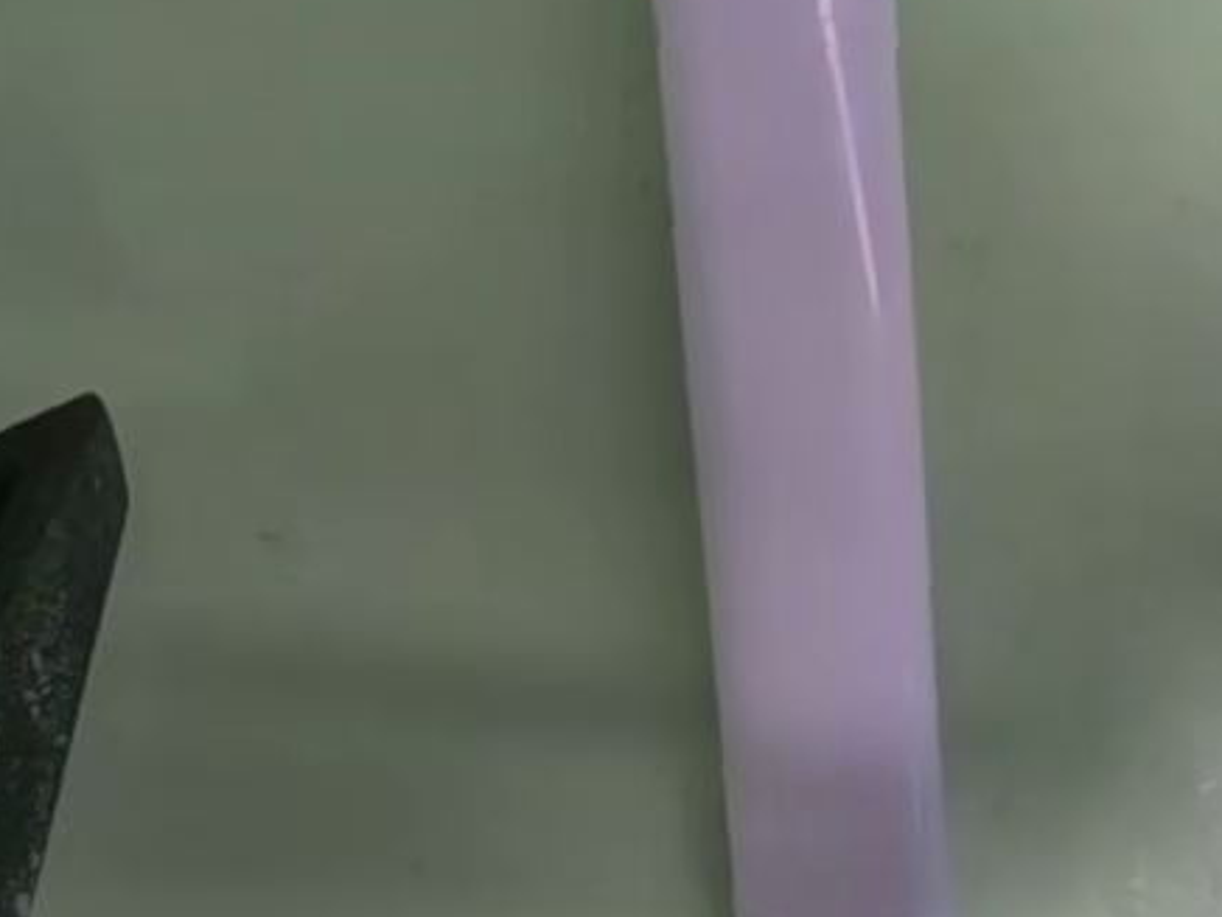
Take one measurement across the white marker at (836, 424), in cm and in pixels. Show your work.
True size ≈ 1.6 cm
Opposite edges: (692, 436), (921, 417)
Size in pixels = √((921 - 692)² + (436 - 417)²) = 230 px
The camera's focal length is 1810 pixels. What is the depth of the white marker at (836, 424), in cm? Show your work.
Distance from the camera = focal length × true size / size in pixels = 1810 × 1.6 / 230 = 12.6 cm
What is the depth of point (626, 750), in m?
0.141
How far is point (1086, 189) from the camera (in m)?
0.132
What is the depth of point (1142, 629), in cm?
13.9
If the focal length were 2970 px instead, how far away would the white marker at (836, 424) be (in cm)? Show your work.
Distance from the camera = focal length × true size / size in pixels = 2970 × 1.6 / 230 = 20.7 cm
